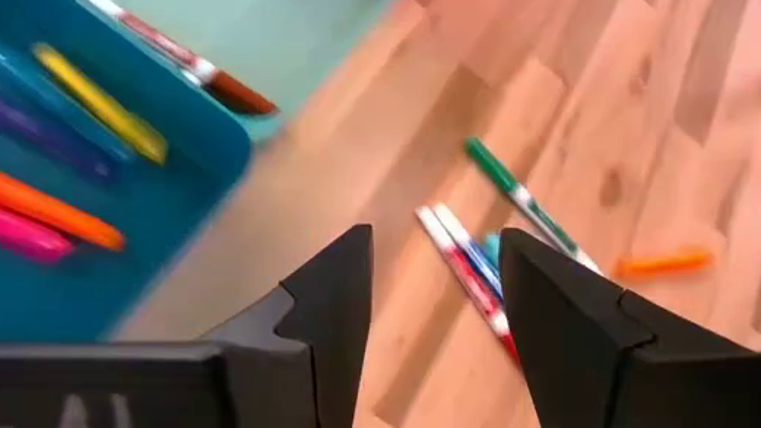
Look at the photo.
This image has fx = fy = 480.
Pulled directly away from the camera, would the purple marker @ (63, 145) lead the way ahead of the orange marker @ (688, 259)?
No.

From the camera's view, if the gripper moved a little rightward, would the space between it and the orange marker @ (688, 259) get smaller or larger?
Smaller.

Measuring how far the purple marker @ (63, 145) is from the orange marker @ (688, 259), with the tape's end hooked on the purple marker @ (63, 145), which way does the tape run across the photo: left or right?
Right.

If the gripper moved left, as seen from its wrist camera, would that carry it toward the pink marker @ (16, 232)?
Yes.

